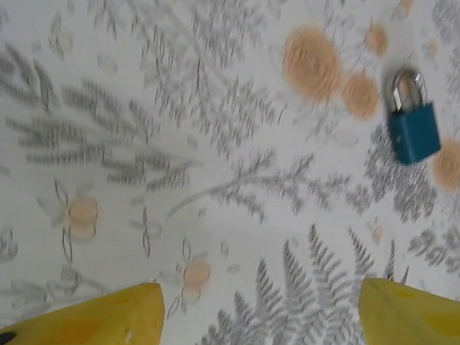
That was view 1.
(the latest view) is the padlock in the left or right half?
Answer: Right
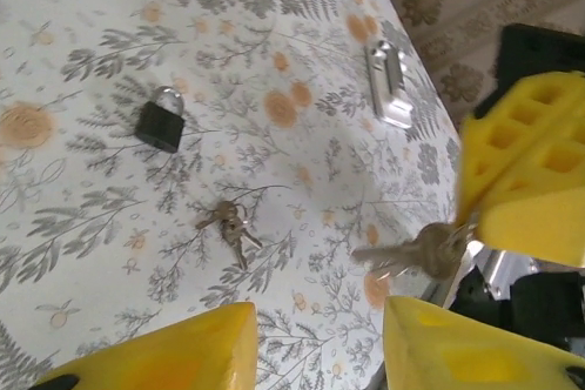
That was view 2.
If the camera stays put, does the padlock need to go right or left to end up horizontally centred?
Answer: Right
